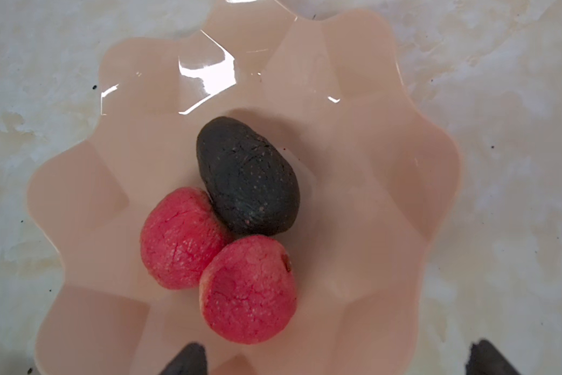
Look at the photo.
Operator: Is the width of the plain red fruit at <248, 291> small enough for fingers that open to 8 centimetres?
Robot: yep
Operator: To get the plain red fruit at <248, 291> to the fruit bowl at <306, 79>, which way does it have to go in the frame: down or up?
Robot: up
